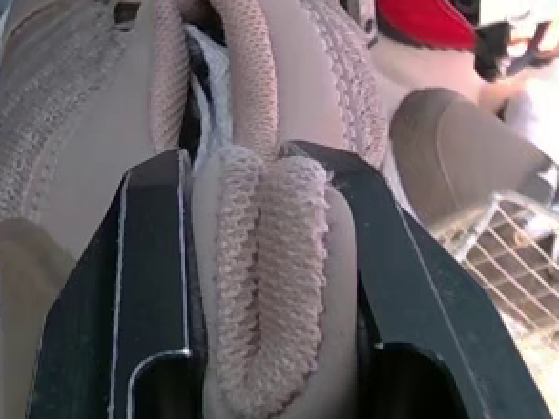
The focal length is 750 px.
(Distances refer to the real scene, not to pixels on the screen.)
Prompt: Find the distance between the point at <329, 193> and the point at <435, 221>. Roughly is fine.
Response: 32 cm

Prompt: Find the distance between the point at <186, 239> and the point at <33, 0>. Roughly is fine.
Response: 13 cm

Prompt: Find the distance between the point at <462, 170> and the point at <233, 288>. Roughly is fine.
Response: 34 cm

